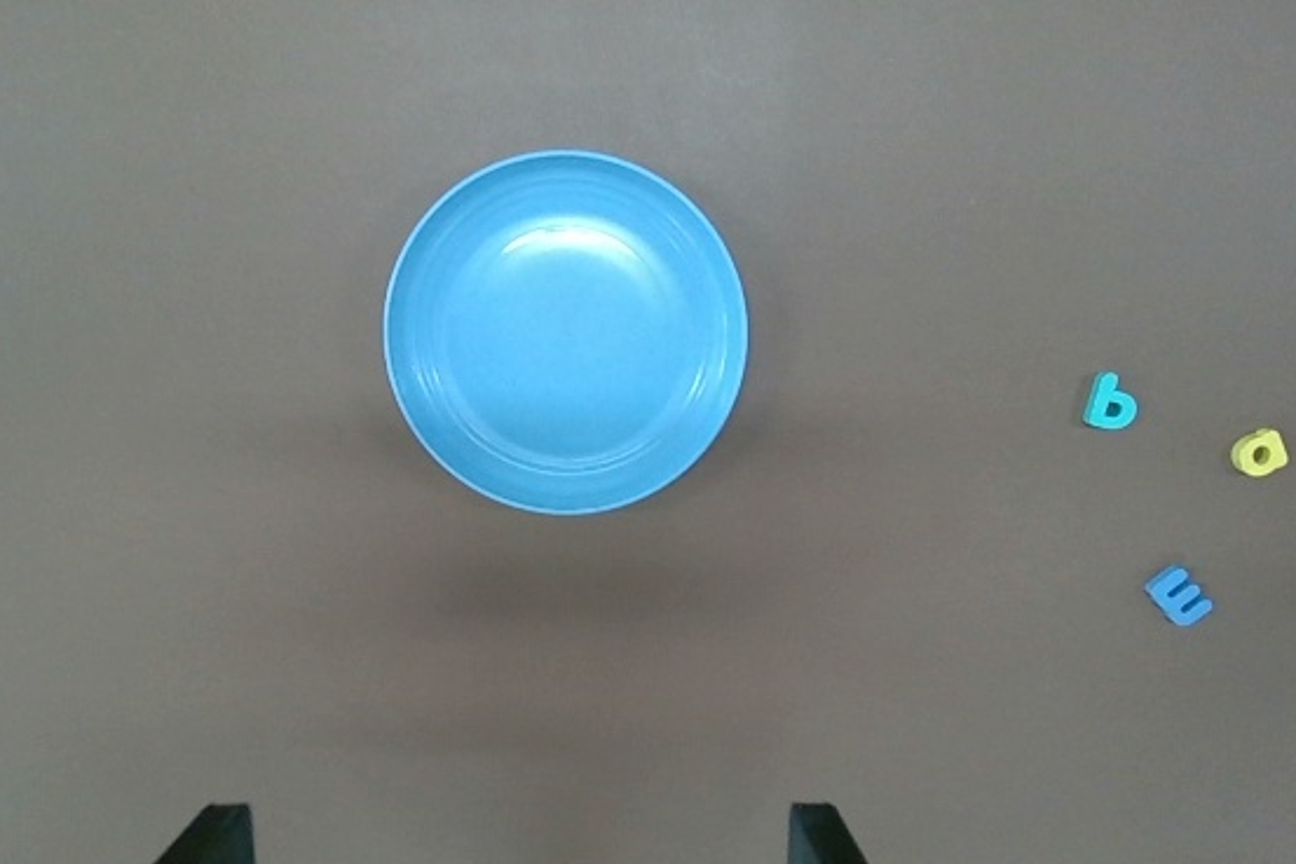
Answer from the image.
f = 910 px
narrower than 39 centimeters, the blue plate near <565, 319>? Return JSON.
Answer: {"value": true}
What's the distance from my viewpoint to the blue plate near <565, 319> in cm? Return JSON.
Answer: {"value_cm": 50.8}
